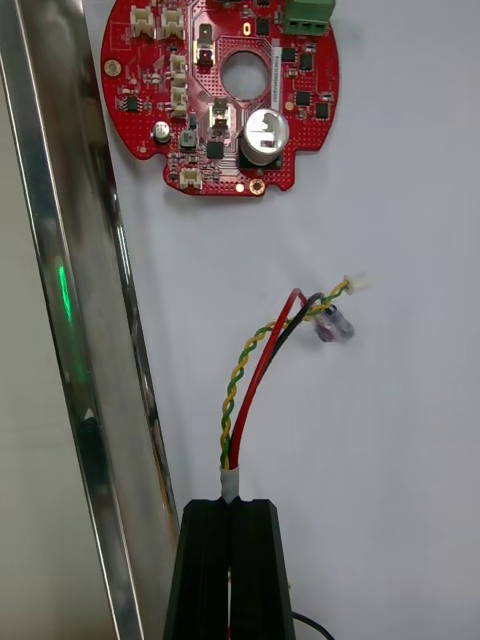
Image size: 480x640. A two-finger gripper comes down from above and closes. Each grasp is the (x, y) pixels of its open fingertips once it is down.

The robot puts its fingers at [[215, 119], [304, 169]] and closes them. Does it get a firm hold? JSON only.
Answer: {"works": true}

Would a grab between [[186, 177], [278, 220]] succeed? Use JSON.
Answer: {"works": false, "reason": "misses"}

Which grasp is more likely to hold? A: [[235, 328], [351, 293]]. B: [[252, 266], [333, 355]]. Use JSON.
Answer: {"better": "B", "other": "slips"}

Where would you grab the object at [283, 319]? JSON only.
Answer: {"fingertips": [[254, 291], [308, 352]]}

